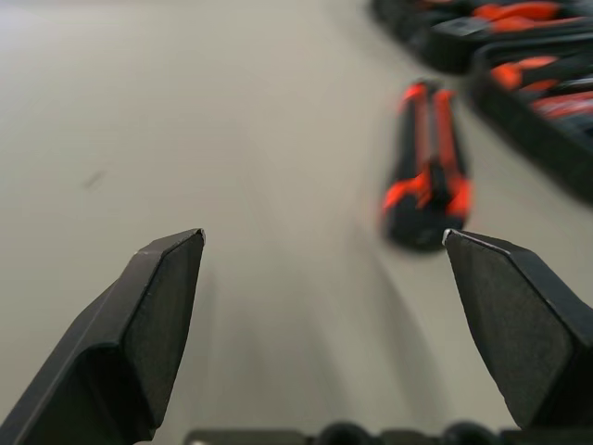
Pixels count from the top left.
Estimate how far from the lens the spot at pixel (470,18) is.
Close to 0.280 metres.
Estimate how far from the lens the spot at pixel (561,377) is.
Close to 0.060 metres.
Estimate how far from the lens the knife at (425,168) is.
Close to 0.164 metres.
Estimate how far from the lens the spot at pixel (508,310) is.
Close to 0.074 metres.
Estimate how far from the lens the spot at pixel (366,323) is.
Close to 0.129 metres.
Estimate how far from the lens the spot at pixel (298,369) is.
Close to 0.116 metres.
